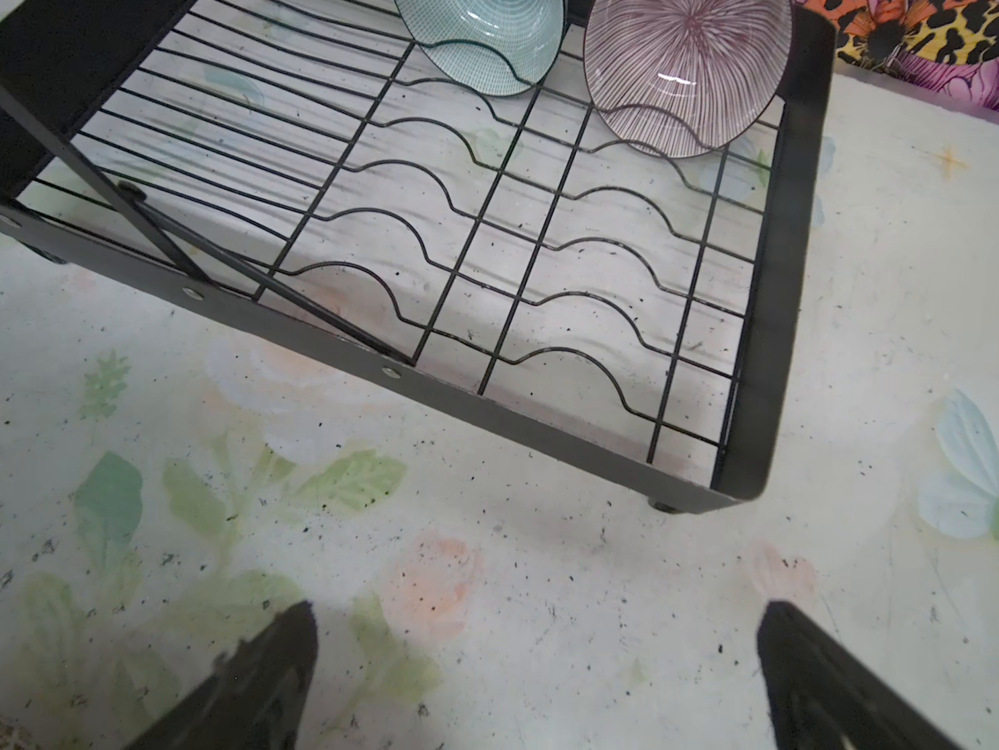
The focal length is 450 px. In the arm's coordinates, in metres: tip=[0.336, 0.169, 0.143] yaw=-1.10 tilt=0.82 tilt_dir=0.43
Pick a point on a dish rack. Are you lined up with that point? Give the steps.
Dish rack: pixel (205, 126)
Spot straight below the gripper: (522, 583)
Gap right in the picture ≈ -0.207 m
Gap up in the picture ≈ 0.258 m
Picture right, in the arm's axes = (cos(yaw), sin(yaw)) = (cos(-1.10), sin(-1.10)) = (0.454, -0.891)
Picture up, in the arm's axes = (-sin(yaw), cos(yaw)) = (0.891, 0.454)
Move = gap right · picture right + gap up · picture up = -0.207 · (0.454, -0.891) + 0.258 · (0.891, 0.454) = (0.136, 0.302) m
Goal = tip + move = (0.336, 0.169) + (0.136, 0.302) = (0.472, 0.471) m
Distance to move = √(0.136² + 0.302²) = 0.331 m
Lined up (within 0.02 m)? 0.331 ≥ 0.02, so no
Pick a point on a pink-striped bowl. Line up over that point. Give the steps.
Pink-striped bowl: pixel (689, 31)
Spot straight below the gripper: (522, 583)
Gap right in the picture ≈ 0.102 m
Gap up in the picture ≈ 0.299 m
Picture right, in the arm's axes = (cos(yaw), sin(yaw)) = (cos(-1.10), sin(-1.10)) = (0.454, -0.891)
Picture up, in the arm's axes = (-sin(yaw), cos(yaw)) = (0.891, 0.454)
Move = gap right · picture right + gap up · picture up = 0.102 · (0.454, -0.891) + 0.299 · (0.891, 0.454) = (0.313, 0.045) m
Goal = tip + move = (0.336, 0.169) + (0.313, 0.045) = (0.649, 0.214) m
Distance to move = √(0.313² + 0.045²) = 0.316 m
Lined up to begin with (within 0.02 m)? 0.316 ≥ 0.02, so no
